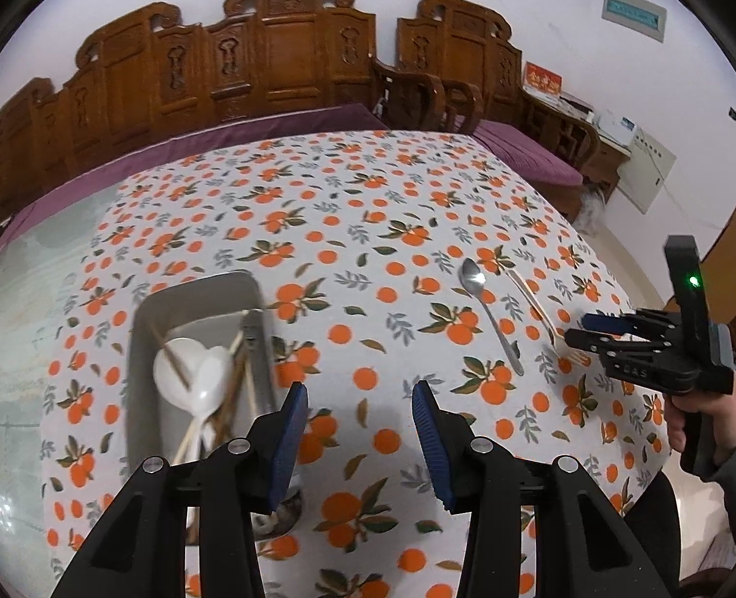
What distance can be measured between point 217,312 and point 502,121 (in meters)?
1.618

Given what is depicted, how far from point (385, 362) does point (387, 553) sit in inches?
6.43

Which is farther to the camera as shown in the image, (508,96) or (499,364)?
(508,96)

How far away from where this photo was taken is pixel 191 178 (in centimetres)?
44.6

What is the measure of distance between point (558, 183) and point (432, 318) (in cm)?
102.1

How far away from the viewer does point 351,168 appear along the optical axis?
477mm

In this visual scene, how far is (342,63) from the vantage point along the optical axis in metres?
0.945

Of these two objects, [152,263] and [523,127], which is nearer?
[152,263]

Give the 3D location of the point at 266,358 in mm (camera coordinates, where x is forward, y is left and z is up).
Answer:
(243, 87, -51)

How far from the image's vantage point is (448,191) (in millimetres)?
462

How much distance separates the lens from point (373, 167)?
1.603ft

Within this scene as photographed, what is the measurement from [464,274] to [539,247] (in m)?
0.176

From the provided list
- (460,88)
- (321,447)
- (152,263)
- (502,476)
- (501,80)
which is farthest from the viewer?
(501,80)

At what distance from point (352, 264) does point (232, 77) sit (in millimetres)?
1111

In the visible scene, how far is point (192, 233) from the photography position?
0.348 metres

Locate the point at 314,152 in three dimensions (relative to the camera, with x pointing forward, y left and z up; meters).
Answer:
(0.515, 0.101, 0.280)

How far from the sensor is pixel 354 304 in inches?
11.71

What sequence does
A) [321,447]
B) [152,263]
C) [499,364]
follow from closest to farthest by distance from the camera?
1. [321,447]
2. [499,364]
3. [152,263]

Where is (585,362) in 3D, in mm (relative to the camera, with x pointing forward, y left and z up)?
(278, -257, -70)

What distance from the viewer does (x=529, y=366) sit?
269 millimetres

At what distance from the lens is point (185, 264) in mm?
313

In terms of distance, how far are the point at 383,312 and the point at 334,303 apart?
0.162 ft

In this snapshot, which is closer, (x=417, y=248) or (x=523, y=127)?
(x=417, y=248)
